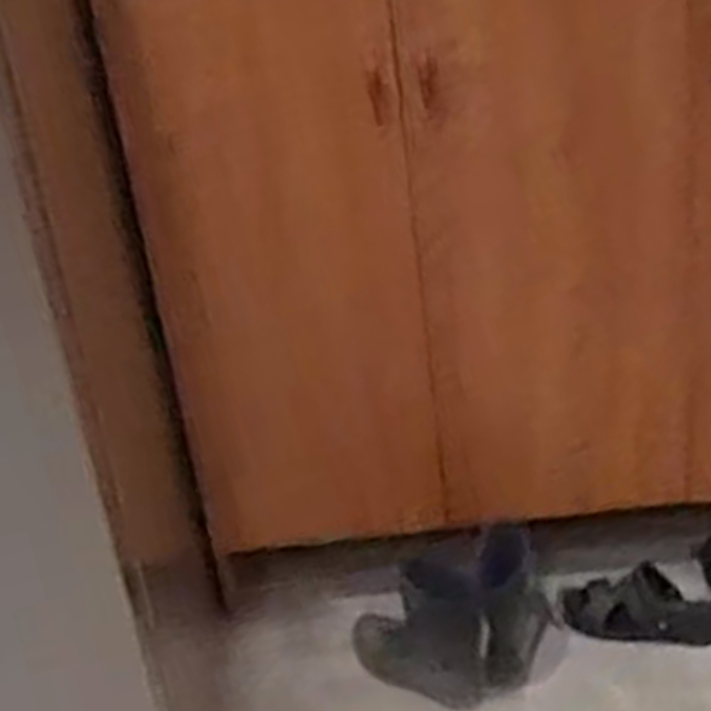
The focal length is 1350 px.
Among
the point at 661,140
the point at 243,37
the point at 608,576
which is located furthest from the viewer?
the point at 608,576

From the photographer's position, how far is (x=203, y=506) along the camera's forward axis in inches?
88.45

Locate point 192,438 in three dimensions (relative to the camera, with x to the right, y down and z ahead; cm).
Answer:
(-26.7, 13.6, 219.7)

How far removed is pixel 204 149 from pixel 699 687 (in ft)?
3.817

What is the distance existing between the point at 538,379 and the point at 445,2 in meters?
0.684

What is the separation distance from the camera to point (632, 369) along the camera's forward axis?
2301 millimetres

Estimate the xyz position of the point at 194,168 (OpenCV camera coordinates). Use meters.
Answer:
(-0.235, -0.272, 1.977)

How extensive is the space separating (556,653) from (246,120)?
100.7 cm

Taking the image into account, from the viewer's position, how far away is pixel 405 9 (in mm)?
1922

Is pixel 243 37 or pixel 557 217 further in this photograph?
pixel 557 217

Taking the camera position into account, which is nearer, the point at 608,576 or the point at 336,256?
the point at 336,256

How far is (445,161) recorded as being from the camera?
2073 millimetres

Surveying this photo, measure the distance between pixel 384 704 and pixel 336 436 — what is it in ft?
1.582

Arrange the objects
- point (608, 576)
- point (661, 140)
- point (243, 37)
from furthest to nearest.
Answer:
point (608, 576)
point (661, 140)
point (243, 37)

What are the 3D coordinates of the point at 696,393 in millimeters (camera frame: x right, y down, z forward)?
(586, 66, 2322)

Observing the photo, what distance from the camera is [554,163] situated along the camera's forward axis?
2.110m

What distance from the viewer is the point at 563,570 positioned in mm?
2396

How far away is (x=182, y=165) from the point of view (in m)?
1.970

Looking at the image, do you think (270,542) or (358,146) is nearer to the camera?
(358,146)

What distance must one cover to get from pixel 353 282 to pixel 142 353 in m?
0.345

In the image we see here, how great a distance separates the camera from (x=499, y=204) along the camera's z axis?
2143 mm

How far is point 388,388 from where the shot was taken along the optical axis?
2169 millimetres

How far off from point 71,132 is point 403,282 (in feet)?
1.875
